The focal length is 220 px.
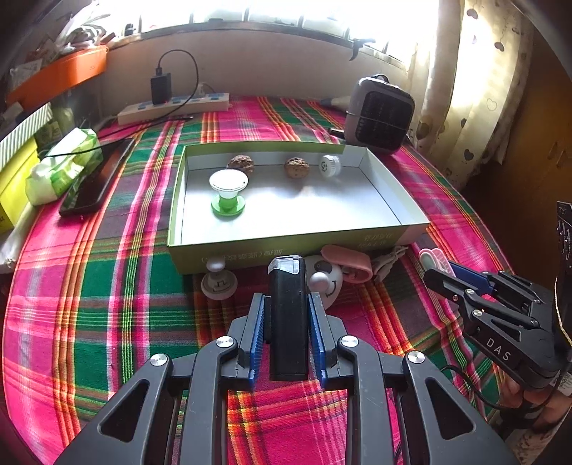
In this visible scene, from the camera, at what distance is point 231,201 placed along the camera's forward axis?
197 mm

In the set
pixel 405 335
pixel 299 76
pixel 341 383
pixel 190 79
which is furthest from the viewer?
pixel 299 76

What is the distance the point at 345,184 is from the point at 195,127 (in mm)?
266

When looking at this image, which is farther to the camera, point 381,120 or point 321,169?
point 381,120

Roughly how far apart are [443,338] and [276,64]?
642 millimetres

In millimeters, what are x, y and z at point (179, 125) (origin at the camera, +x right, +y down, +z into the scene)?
(-192, -213, 325)

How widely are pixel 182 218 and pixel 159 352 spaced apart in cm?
11.8

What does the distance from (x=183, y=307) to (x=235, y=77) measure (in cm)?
55.7

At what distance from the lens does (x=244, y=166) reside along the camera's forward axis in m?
0.218

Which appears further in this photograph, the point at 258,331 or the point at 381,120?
the point at 381,120

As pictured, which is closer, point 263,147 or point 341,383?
point 341,383

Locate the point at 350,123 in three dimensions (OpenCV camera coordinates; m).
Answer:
(0.110, -0.203, 0.323)

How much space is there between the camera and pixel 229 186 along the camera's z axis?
17.9cm

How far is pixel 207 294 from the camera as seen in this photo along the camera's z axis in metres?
0.141

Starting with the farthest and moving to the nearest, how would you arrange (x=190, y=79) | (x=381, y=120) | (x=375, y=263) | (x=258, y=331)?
(x=190, y=79) → (x=381, y=120) → (x=375, y=263) → (x=258, y=331)

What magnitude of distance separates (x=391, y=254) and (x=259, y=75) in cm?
54.1

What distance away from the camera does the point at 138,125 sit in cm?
32.4

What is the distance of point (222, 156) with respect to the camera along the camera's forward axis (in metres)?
0.235

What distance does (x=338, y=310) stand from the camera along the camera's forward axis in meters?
0.161

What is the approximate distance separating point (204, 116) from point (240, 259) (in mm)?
350

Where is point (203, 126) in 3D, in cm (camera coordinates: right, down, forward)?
(-14.2, -20.1, 32.3)

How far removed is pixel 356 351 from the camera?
0.231 ft

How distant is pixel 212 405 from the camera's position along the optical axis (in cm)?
4.6
